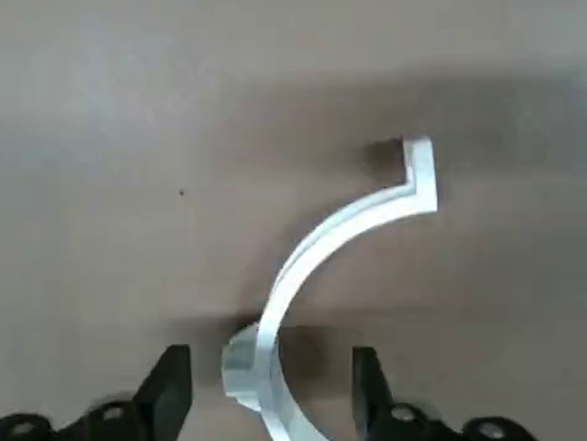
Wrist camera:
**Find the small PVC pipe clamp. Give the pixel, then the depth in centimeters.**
[327, 249], 13.7 cm

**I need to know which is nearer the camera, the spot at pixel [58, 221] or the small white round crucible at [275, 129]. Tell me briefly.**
This photo doesn't show any small white round crucible.

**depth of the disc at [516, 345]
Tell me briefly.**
I can't see the disc here.

